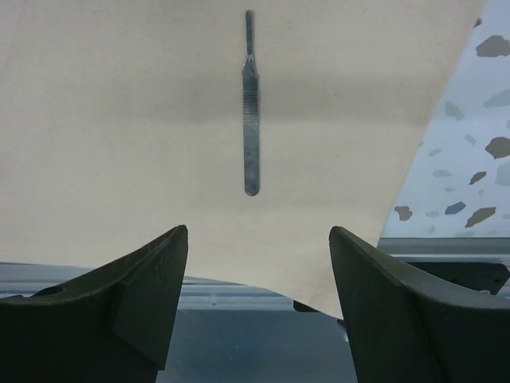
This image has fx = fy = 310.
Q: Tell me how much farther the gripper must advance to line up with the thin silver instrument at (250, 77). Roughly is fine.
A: 9 centimetres
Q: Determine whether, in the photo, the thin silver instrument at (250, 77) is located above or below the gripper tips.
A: above
